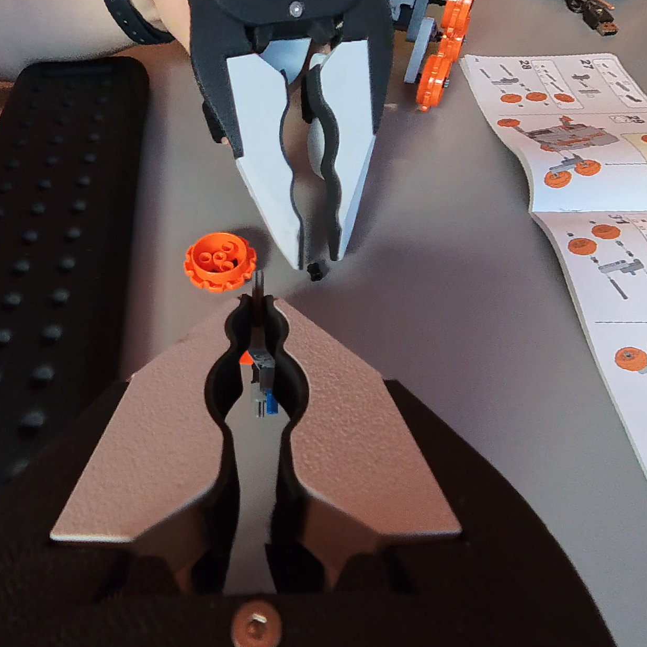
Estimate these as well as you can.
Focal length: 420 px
Pixel (134, 180) further away than pixel (25, 220)? Reply YES or NO. Answer: YES.
Pixel (183, 65) further away than pixel (136, 142)? Reply YES or NO. Answer: YES.
Pixel (521, 170) further away than pixel (520, 583)? Reply YES or NO. Answer: YES.
Depth reading at pixel (624, 81)? Answer: 377 millimetres.
how far away is pixel (520, 583) from pixel (521, 170) Answer: 302 millimetres.
How far would I have to move to get from pixel (134, 180) to pixel (183, 65) in a straight line? Answer: 154 millimetres.
